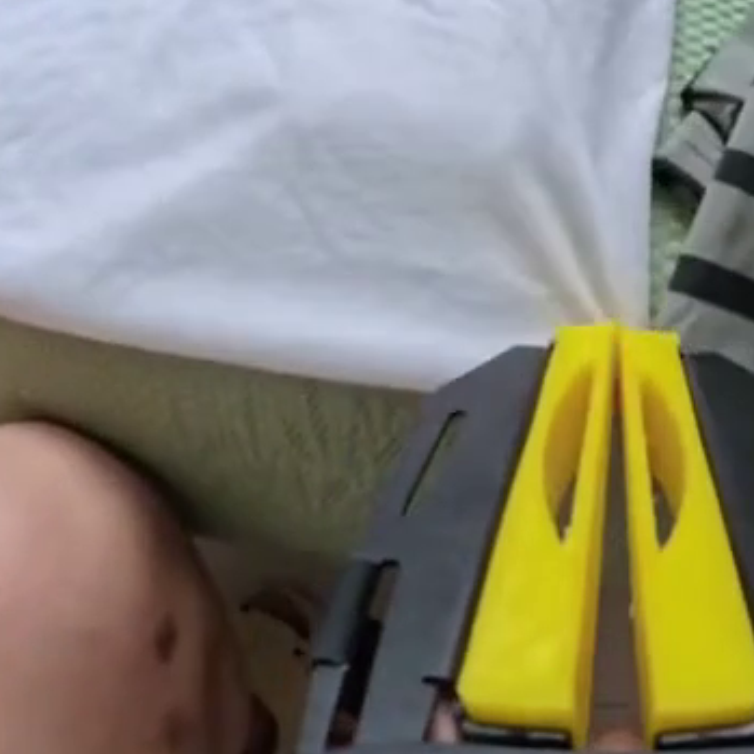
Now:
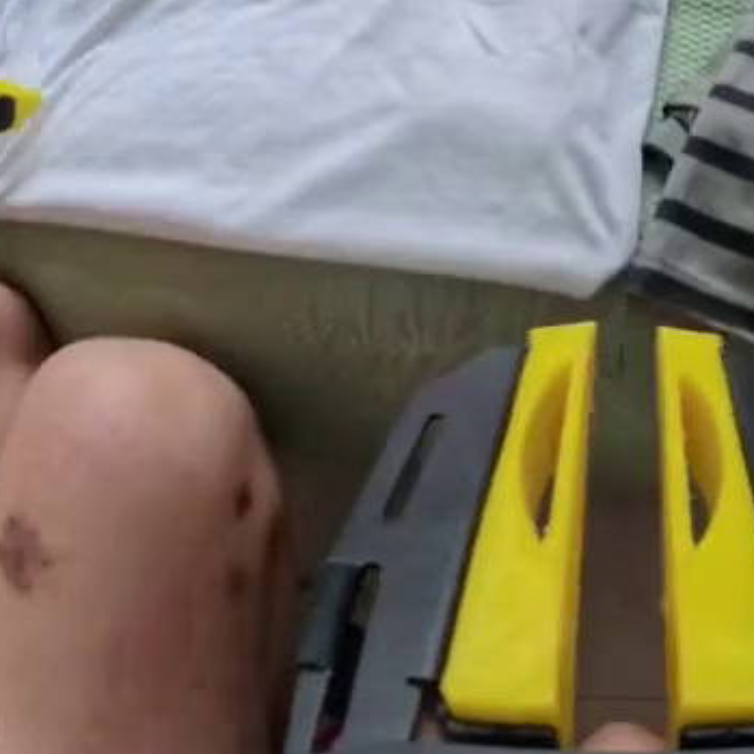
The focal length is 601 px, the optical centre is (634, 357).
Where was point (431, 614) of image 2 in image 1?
on the gripper
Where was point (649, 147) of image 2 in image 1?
[662, 165]
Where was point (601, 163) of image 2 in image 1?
[590, 194]
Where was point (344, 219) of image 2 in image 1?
[196, 286]
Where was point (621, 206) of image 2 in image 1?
[621, 270]
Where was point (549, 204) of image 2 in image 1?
[509, 266]
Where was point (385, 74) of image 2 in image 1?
[252, 43]
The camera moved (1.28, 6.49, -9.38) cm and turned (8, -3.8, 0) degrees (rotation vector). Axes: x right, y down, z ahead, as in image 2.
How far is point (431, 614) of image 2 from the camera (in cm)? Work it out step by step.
Match in image 1: it moves with the camera, so can't triangulate
Estimated depth ~ 6.7 cm
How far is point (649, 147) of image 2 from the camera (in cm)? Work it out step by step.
Match in image 1: (662, 165)
Lens distortion: small
Corrected for the turn = (662, 165) rotated by (-8, 3.8, 0) degrees = (701, 253)
Parallax in y = 253 - 147 = 106 px
Pixels from centre = 253 - 357 = -104 px
Depth = (focal length * move down - pixels from centre * move ahead) / parallax = (601 * 6.49 - (-104) * (-9.38)) / 106 = (3900.49 - 975.52) / 106 = 2924.97 / 106 = 27.6 cm
